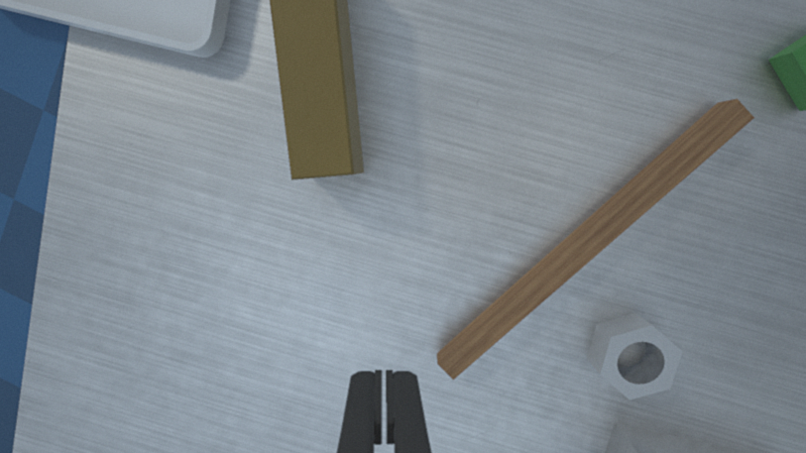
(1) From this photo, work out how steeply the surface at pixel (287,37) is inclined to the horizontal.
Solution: 0°
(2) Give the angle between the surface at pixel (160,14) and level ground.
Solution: 0°
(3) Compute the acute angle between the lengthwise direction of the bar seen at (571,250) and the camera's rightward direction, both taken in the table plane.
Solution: 45°
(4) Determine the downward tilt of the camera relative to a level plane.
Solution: 82°
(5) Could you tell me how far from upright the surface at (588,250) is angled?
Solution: 90°
